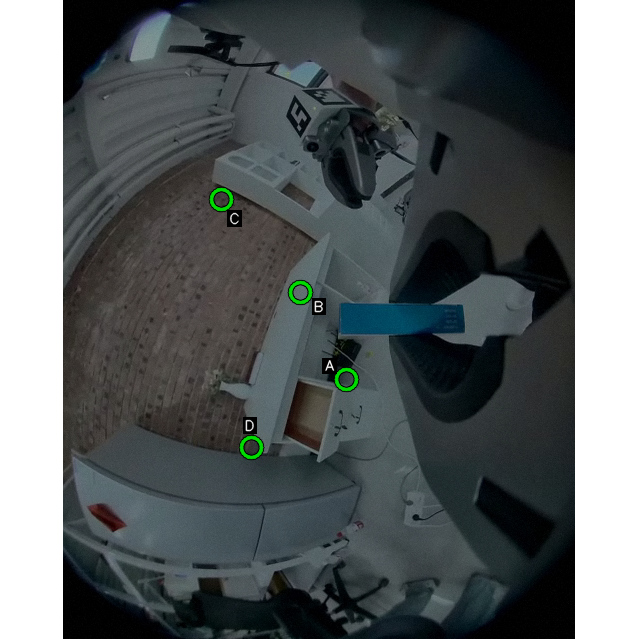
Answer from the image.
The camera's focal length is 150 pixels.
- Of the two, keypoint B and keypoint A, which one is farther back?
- Keypoint A
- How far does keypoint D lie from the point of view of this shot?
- 0.96 meters
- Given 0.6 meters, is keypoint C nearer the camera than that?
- No
